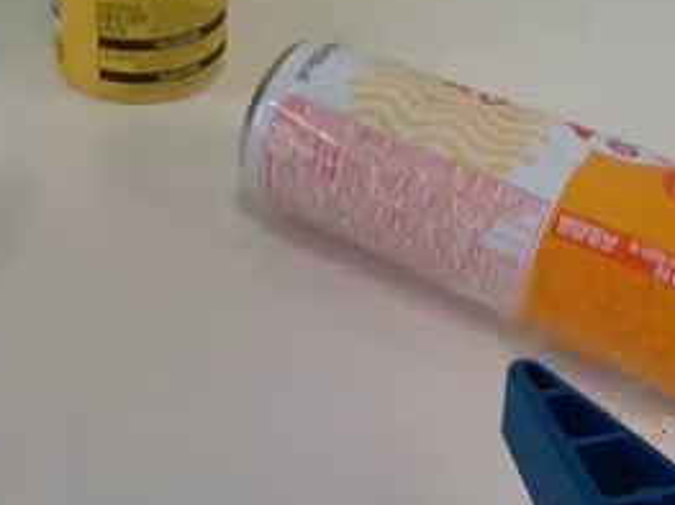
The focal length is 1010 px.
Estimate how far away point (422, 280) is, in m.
0.284
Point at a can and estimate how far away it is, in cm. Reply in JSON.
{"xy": [660, 273], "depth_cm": 22.5}
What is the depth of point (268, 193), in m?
0.288
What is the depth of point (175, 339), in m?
0.265
